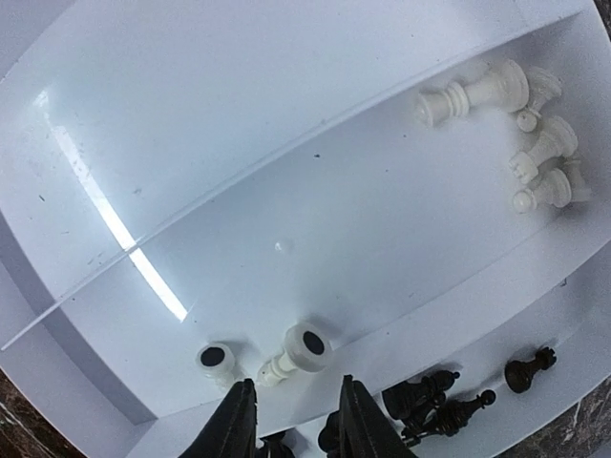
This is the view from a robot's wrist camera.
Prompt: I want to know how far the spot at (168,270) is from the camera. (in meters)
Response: 0.117 meters

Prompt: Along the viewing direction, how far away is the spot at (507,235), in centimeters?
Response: 11.3 centimeters

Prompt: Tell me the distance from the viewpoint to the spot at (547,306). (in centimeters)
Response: 12.4 centimeters

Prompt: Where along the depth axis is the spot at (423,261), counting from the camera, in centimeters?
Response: 11.6 centimeters

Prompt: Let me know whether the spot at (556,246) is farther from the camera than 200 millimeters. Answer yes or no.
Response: no

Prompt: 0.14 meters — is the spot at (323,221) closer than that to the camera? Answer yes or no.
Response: yes

